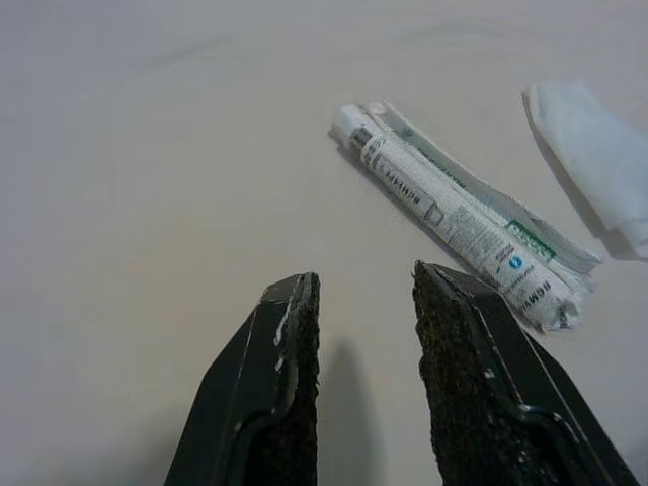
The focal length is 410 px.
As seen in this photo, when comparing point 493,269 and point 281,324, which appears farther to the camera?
point 493,269

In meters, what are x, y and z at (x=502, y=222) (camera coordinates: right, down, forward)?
(0.090, -0.011, 0.209)

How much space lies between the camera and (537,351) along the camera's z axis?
0.066 m

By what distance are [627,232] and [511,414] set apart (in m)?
0.212

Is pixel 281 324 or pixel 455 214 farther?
pixel 455 214

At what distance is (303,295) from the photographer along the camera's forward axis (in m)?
0.085

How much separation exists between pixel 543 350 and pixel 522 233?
0.509 feet

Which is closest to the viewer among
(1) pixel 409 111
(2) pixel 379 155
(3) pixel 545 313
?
(3) pixel 545 313

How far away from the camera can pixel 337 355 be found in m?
0.170

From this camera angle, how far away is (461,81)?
304 millimetres

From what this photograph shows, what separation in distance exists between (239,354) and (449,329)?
3.9cm

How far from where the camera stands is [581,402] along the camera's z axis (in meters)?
0.060

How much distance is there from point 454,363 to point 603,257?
0.182m

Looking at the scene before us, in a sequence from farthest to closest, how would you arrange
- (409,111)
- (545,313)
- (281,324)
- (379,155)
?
(409,111) → (379,155) → (545,313) → (281,324)

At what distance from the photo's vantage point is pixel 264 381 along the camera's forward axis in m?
0.064

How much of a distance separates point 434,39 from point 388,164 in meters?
0.185

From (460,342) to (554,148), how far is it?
0.230 metres

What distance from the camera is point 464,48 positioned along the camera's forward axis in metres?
0.333

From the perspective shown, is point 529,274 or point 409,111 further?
point 409,111

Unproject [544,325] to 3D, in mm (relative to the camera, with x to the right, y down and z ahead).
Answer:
(101, 37, 188)

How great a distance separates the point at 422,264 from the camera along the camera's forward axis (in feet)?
0.329

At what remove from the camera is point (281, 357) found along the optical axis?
0.068 metres

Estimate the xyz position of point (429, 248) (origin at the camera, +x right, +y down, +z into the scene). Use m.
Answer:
(0.055, 0.003, 0.218)
